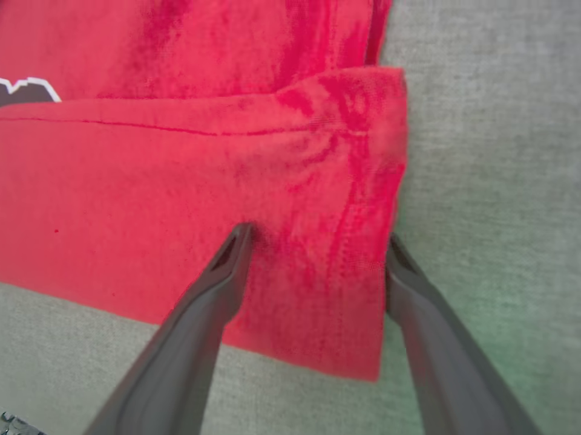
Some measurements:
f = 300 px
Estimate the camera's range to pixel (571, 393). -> Somewhere near 3.2 inches.
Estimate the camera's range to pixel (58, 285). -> Somewhere near 5.8 inches.
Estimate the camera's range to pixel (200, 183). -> Somewhere near 4.5 inches.
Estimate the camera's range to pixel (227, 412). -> Somewhere near 4.7 inches.
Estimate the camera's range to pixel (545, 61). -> Somewhere near 3.1 inches.
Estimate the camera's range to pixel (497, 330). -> Somewhere near 3.4 inches.
